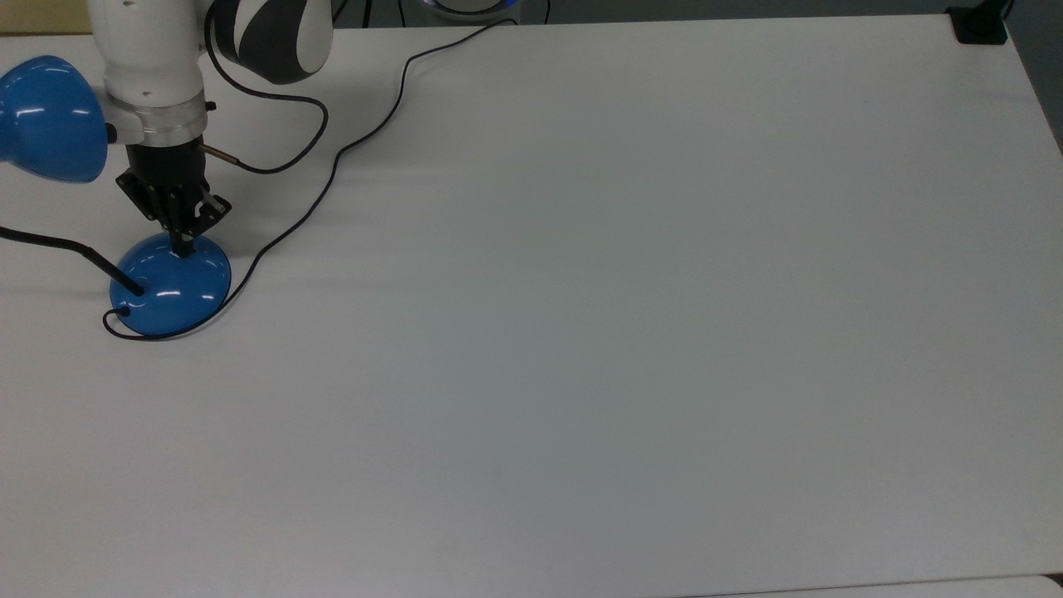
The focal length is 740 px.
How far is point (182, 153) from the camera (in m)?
0.747
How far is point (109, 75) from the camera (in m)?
0.677
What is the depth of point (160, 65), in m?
0.661
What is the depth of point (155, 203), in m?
0.813
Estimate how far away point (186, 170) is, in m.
0.765
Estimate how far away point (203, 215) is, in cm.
81.1
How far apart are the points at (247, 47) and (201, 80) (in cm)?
6.1
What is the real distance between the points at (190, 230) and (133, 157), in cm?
11.3
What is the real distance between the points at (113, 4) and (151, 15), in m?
0.029
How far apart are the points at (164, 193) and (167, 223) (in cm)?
4.5
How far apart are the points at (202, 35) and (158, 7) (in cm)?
8.4
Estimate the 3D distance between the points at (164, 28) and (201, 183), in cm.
19.1
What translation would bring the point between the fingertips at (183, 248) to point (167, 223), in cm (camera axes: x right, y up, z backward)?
0.3, 2.6, 4.4
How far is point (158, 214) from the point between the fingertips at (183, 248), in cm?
5.5
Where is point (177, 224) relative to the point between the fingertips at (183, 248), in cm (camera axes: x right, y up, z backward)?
1.6, 2.4, 4.8
